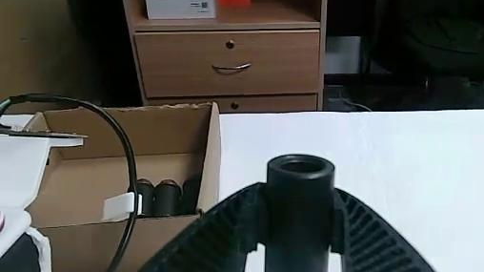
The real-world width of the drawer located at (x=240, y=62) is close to 14.9 centimetres.
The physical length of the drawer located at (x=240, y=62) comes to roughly 39.8 centimetres.
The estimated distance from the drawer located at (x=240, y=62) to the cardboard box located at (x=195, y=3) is 16.9 centimetres.
